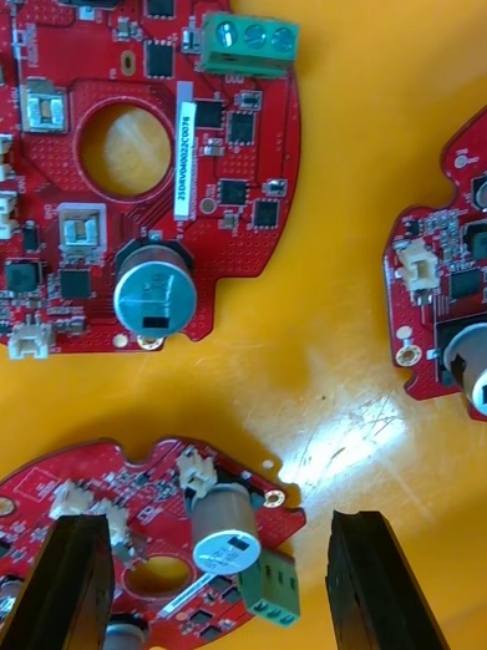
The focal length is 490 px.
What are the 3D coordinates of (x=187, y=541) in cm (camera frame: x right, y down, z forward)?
(-1.5, 5.9, 13.7)

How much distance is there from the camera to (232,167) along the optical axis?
0.104 meters

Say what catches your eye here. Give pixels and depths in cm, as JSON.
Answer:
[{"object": "circuit board", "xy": [142, 482], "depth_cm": 12.2}]

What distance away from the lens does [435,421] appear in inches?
5.32

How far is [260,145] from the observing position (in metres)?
0.103

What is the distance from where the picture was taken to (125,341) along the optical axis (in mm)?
114

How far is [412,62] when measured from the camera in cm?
10.1

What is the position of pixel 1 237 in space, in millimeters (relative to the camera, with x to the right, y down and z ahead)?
(-47, -17, 93)

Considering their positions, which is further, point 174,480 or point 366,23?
point 174,480

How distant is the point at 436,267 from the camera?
10.7 centimetres

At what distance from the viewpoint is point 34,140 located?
0.306ft

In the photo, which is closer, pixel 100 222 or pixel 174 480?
pixel 100 222

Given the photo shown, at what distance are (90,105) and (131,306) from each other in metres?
0.041

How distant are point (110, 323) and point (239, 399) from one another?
0.040 m

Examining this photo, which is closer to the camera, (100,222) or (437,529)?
(100,222)

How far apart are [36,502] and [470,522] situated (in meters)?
0.123

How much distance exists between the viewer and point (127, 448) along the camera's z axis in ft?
0.439
